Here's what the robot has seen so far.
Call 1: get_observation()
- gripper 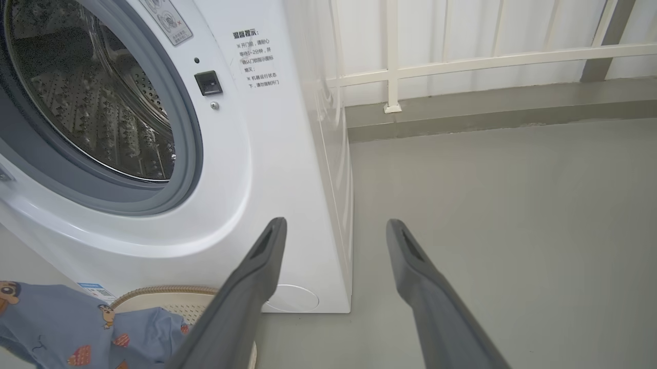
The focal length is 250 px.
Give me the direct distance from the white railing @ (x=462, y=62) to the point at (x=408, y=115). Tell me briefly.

Close to 26.7 centimeters.

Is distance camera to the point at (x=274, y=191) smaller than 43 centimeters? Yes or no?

yes

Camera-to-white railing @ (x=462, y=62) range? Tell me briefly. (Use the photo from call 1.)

Approximately 92.0 centimeters.

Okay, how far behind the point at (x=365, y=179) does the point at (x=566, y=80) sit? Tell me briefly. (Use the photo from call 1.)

18.9 centimeters.

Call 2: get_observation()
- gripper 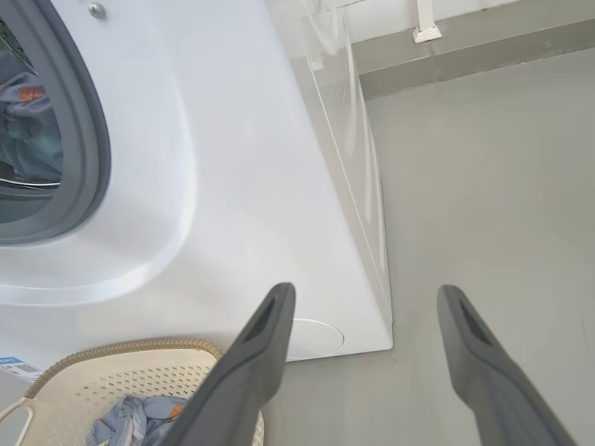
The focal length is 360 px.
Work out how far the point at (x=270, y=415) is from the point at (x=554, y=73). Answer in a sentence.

It's about 89.9 centimeters.

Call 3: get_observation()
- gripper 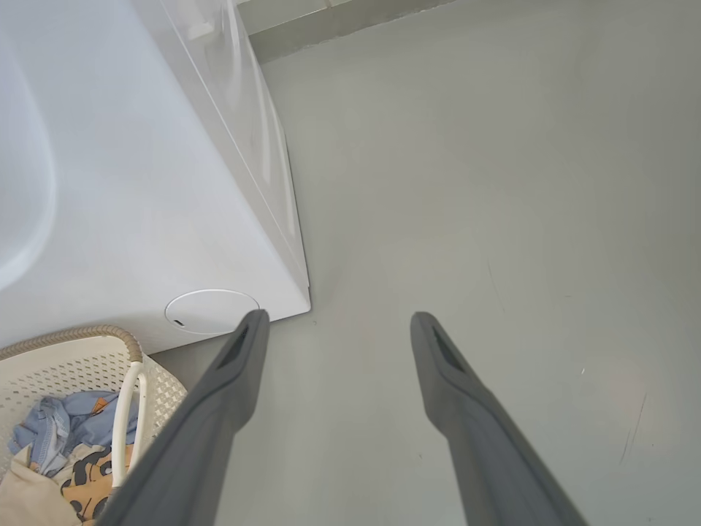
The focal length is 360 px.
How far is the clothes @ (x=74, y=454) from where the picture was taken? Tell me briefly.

Roughly 40.6 centimeters.

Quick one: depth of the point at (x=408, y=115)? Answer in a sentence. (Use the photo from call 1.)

Its depth is about 99.0 centimeters.

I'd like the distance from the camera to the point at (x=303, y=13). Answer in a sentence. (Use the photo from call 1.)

That's 23.7 centimeters.

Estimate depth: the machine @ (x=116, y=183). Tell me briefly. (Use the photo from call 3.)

About 24.5 centimeters from the camera.

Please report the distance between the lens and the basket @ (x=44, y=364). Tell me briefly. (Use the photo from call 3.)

Depth: 39.4 centimeters.

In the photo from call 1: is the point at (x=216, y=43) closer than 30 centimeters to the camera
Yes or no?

yes

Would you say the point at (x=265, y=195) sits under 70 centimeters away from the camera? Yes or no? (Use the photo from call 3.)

yes

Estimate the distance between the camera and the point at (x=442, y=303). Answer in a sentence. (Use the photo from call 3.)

Its depth is about 44.5 centimeters.

